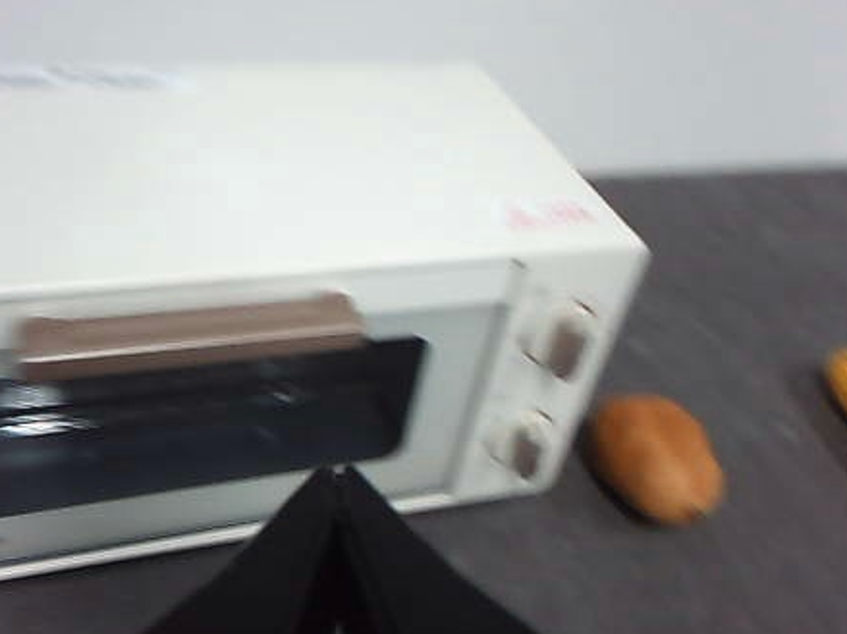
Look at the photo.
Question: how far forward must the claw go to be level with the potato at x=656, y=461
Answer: Roughly 347 mm.

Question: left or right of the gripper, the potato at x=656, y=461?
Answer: Right.

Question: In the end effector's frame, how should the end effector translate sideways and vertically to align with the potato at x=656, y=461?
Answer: Right 187 mm, then down 187 mm.

